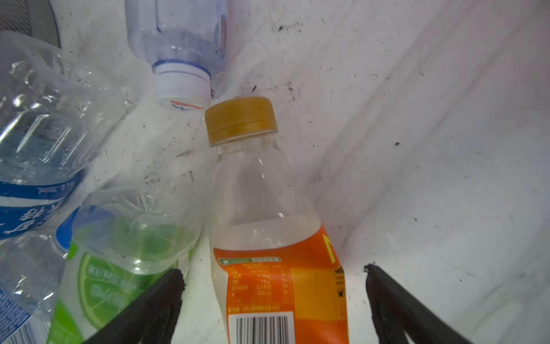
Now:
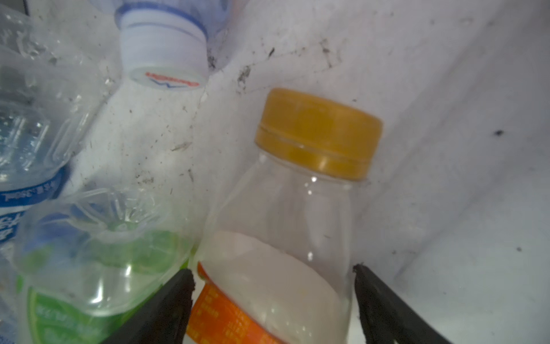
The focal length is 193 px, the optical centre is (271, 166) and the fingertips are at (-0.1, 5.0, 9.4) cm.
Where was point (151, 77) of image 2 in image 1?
[173, 103]
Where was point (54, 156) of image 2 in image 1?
[79, 160]
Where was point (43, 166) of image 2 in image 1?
[71, 167]
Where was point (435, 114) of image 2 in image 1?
[360, 132]
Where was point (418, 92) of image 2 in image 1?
[349, 118]
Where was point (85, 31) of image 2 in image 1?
[110, 64]
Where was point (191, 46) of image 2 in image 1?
[200, 84]
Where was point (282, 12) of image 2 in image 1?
[261, 62]
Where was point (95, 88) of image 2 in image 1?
[117, 108]
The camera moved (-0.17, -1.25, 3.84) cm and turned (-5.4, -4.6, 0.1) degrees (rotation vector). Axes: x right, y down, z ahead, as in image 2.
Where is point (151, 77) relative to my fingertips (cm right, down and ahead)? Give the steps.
Same point in image 1: (173, 103)
Lens distortion: small
Without the rotation = (173, 103) rotated by (5.4, 4.6, -0.1) degrees = (189, 85)
Shift in x = 189 - 151 = 38 px
Pixels from centre = 189 - 271 = -82 px
Depth = (focal length · move right - pixels from centre · move ahead) / shift = (193 · (-0.17) - (-82) · 3.84) / 38 = (-32.81 - (-314.88)) / 38 = 282.07 / 38 = 7.4 cm
Right of the camera ≈ -4.6 cm
Down from the camera ≈ -3.2 cm
Offset = (right, down, depth) - fingertips = (-4.6, -3.2, 7.4) - (-0.1, 5.0, 9.4) = (-4.5, -8.2, -2.0) cm
Is that point where the fingertips would close? no
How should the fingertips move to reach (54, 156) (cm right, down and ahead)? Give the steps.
Same point in image 1: (79, 160)
Lens distortion: small
Without the rotation = (79, 160) rotated by (5.4, 4.6, -0.1) degrees = (106, 143)
Shift in x = 106 - 54 = 52 px
Pixels from centre = 106 - 271 = -165 px
Depth = (focal length · move right - pixels from centre · move ahead) / shift = (193 · (-0.17) - (-165) · 3.84) / 52 = (-32.81 - (-633.6)) / 52 = 600.79 / 52 = 11.6 cm
Right of the camera = (x - centre x) · depth / focal length = (54 - 271) · 11.6 / 193 = -13.0 cm
Down from the camera = (y - centre y) · depth / focal length = (156 - 166) · 11.6 / 193 = -0.6 cm
Offset = (right, down, depth) - fingertips = (-13.0, -0.6, 11.6) - (-0.1, 5.0, 9.4) = (-12.9, -5.6, 2.2) cm
Is that point where the fingertips would close? no
